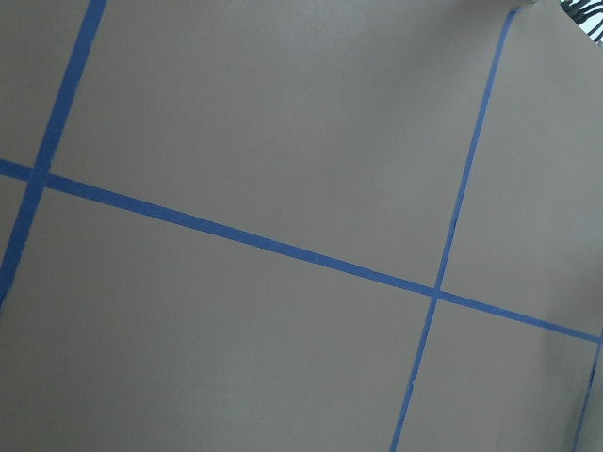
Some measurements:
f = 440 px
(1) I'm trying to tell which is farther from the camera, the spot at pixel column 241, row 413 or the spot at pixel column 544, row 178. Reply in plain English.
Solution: That's the spot at pixel column 544, row 178.
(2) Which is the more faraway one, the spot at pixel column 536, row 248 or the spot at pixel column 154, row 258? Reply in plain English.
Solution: The farther one is the spot at pixel column 536, row 248.
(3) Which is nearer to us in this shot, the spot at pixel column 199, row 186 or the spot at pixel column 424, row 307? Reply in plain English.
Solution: I'd say the spot at pixel column 199, row 186.
